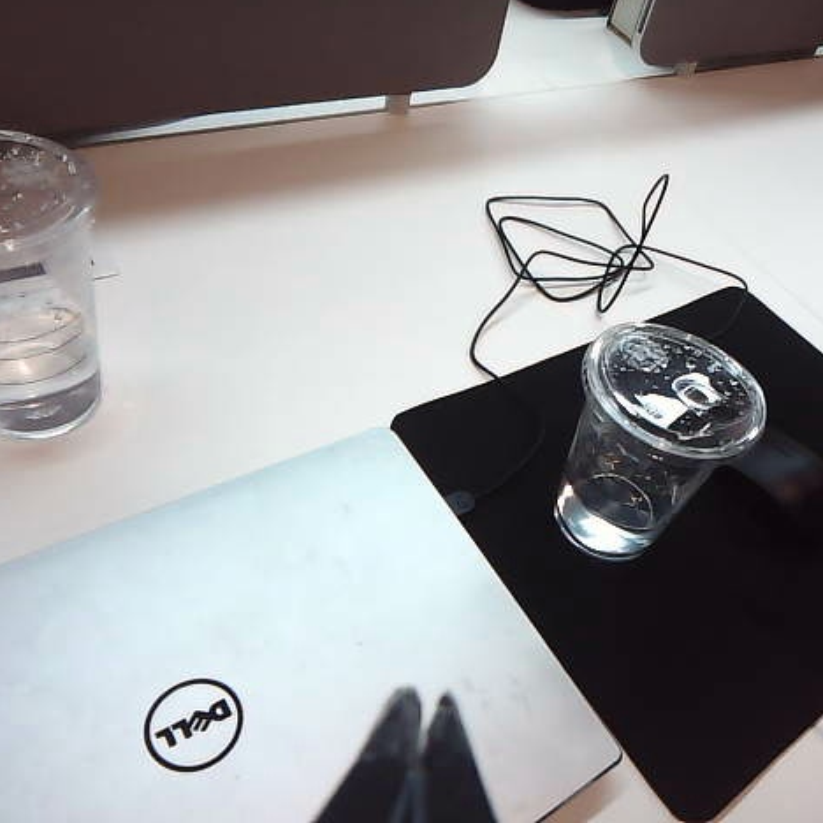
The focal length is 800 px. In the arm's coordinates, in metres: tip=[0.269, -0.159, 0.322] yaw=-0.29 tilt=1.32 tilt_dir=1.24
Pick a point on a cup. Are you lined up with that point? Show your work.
Cup: at (9, 197)
Spot straight below the gripper: below the image
Gap right in the image ≈ -0.200 m
Gap up in the image ≈ 0.285 m
Image right, in the arm's axes = (cos(yaw), sin(yaw)) = (cos(-0.29), sin(-0.29)) = (0.958, -0.286)
Image up, in the arm's axes = (-sin(yaw), cos(yaw)) = (0.286, 0.958)
Move = gap right × image right + gap up × image up = -0.200 × (0.958, -0.286) + 0.285 × (0.286, 0.958) = (-0.110, 0.330) m
Goal = tip + move = (0.269, -0.159) + (-0.110, 0.330) = (0.159, 0.171) m
Length of the move = √((-0.110)² + 0.330²) = 0.348 m
Lined up (within 0.02 m)? 0.348 ≥ 0.02, so no
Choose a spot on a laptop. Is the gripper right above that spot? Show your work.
Laptop: at (194, 660)
Spot straight below the gripper: below the image
Gap right in the image ≈ -0.090 m
Gap up in the image ≈ 0.143 m
Image right, in the arm's axes = (cos(yaw), sin(yaw)) = (cos(-0.29), sin(-0.29)) = (0.958, -0.286)
Image up, in the arm's axes = (-sin(yaw), cos(yaw)) = (0.286, 0.958)
Move = gap right × image right + gap up × image up = -0.090 × (0.958, -0.286) + 0.143 × (0.286, 0.958) = (-0.045, 0.163) m
Goal = tip + move = (0.269, -0.159) + (-0.045, 0.163) = (0.224, 0.004) m
Length of the move = √((-0.045)² + 0.163²) = 0.169 m
Lined up (within 0.02 m)? 0.169 ≥ 0.02, so no
